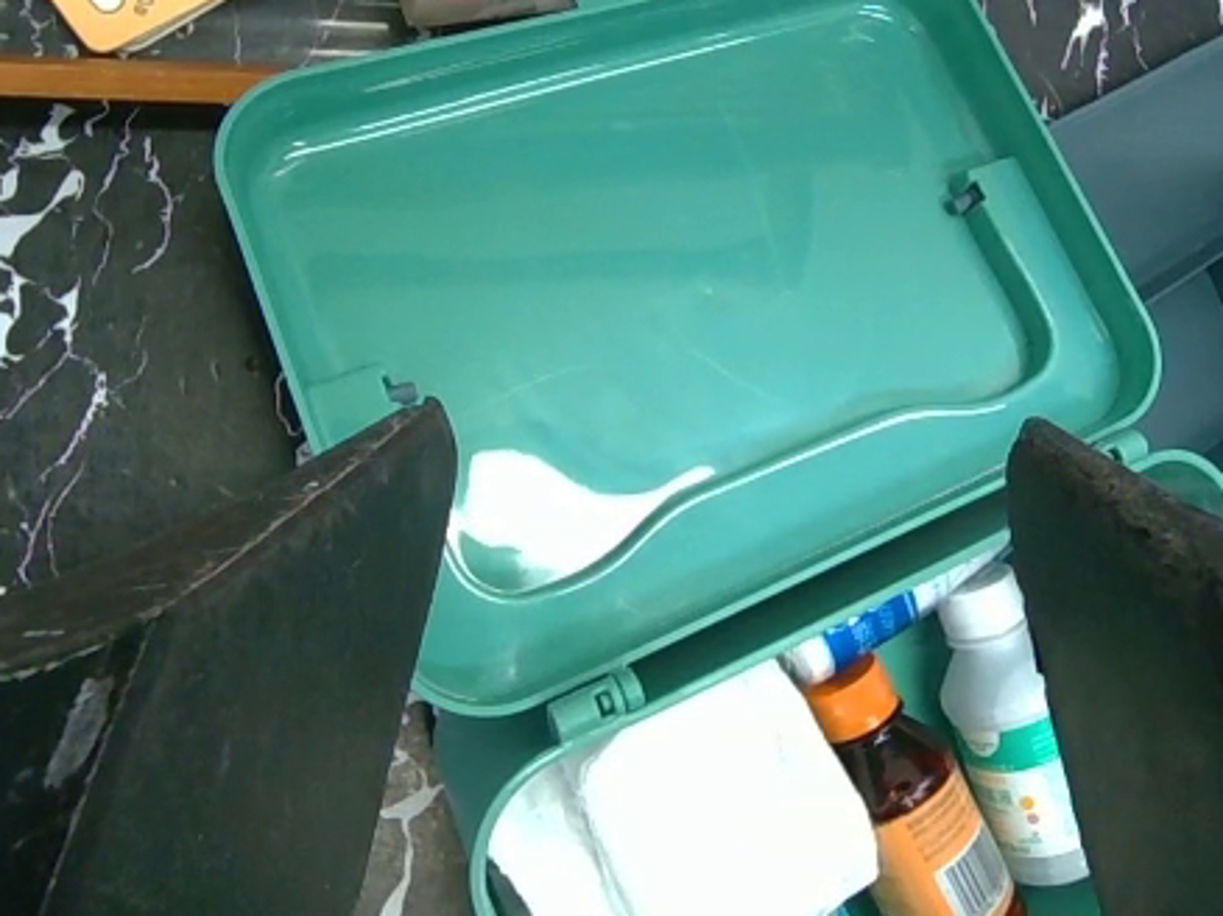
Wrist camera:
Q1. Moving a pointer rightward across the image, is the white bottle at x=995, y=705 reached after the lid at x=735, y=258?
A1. yes

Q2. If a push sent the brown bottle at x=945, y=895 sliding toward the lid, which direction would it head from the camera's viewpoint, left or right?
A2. left

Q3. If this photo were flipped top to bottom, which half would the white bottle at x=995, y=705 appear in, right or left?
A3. right

